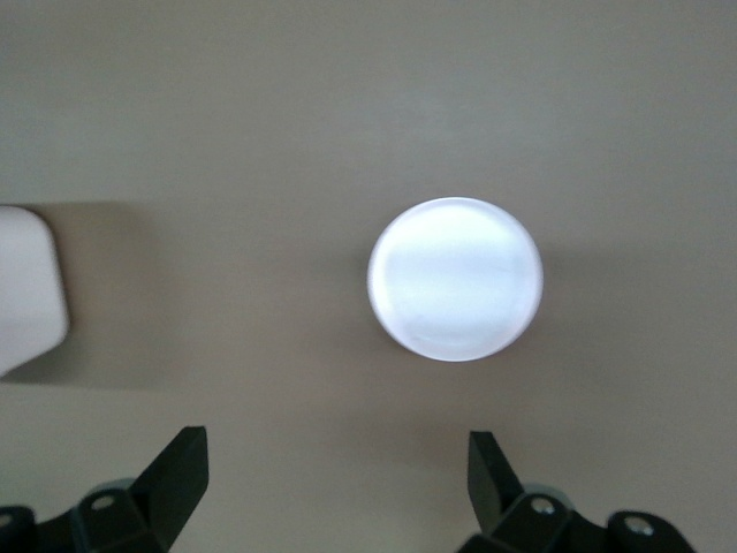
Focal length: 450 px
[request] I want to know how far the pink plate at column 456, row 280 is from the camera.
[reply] Estimated at 50.0cm.
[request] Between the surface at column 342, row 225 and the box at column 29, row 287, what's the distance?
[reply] Looks like 38.9cm.
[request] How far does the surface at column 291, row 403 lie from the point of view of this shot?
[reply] About 57.5cm.
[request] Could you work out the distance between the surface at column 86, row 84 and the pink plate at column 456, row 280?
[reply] Best guess: 50.6cm.
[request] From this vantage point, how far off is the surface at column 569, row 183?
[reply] Roughly 46.6cm from the viewpoint.
